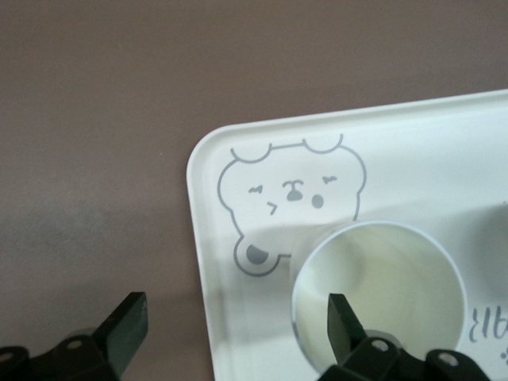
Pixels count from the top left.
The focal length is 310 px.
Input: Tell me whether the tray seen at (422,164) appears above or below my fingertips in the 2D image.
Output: Above.
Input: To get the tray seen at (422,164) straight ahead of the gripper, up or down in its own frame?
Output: Up.
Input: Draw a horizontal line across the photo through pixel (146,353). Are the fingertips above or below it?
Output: Above.
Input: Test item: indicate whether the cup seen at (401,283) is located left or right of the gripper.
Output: Right.
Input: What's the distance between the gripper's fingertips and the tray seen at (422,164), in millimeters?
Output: 158mm.
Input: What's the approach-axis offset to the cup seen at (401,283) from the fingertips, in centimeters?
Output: 3.5cm.
